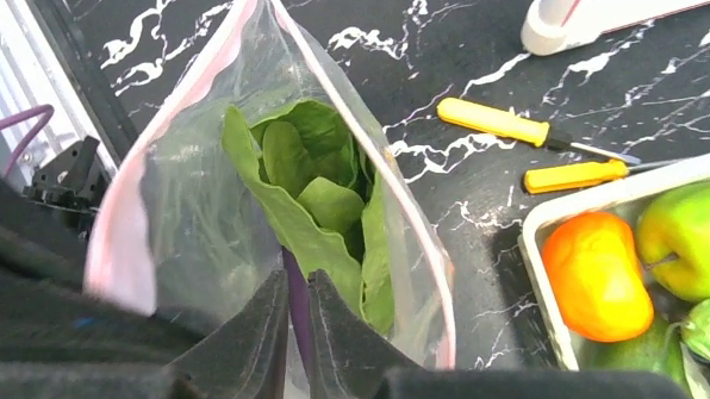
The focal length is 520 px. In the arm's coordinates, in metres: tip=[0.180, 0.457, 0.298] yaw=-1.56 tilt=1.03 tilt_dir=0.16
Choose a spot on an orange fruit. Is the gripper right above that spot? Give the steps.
Orange fruit: pixel (590, 260)
Spot straight below the gripper: (382, 283)
Error right in the picture ≈ 0.133 m
Error up in the picture ≈ 0.012 m
Picture right, in the arm's axes = (cos(yaw), sin(yaw)) = (cos(-1.56), sin(-1.56)) = (0.011, -1.000)
Picture up, in the arm's axes = (-sin(yaw), cos(yaw)) = (1.000, 0.011)
Move = error right × picture right + error up × picture up = 0.133 × (0.011, -1.000) + 0.012 × (1.000, 0.011) = (0.013, -0.133) m
Target = tip + move = (0.180, 0.457) + (0.013, -0.133) = (0.193, 0.324) m
Length of the move = √(0.013² + (-0.133)²) = 0.134 m
Lined up (within 0.02 m)? 0.134 ≥ 0.02, so no
